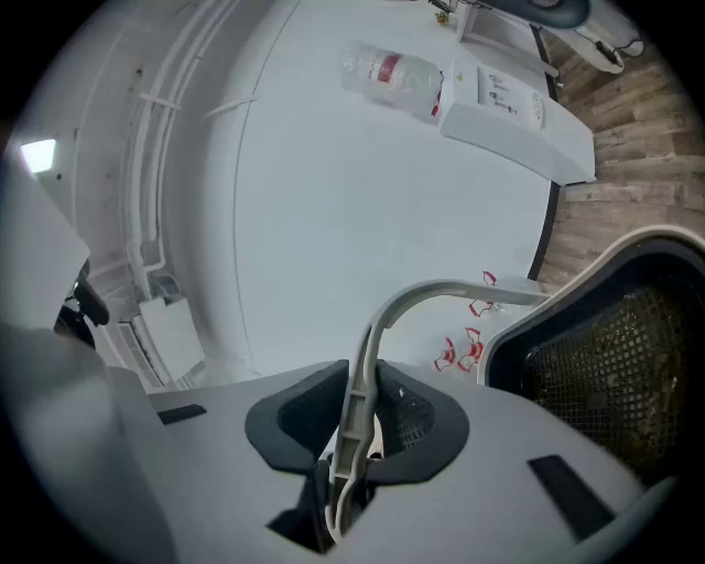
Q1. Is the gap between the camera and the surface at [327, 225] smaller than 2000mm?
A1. Yes

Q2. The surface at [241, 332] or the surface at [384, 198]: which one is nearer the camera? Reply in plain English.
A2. Pretty sure it's the surface at [384, 198].

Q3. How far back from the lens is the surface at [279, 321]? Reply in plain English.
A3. Roughly 1177mm from the viewpoint.

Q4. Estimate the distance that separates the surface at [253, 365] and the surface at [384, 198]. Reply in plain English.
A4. ~1901mm

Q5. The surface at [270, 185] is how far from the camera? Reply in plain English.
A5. It's roughly 879mm from the lens.

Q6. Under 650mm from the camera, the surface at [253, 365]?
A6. No

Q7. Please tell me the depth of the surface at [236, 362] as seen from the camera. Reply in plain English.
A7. Estimated at 1568mm.

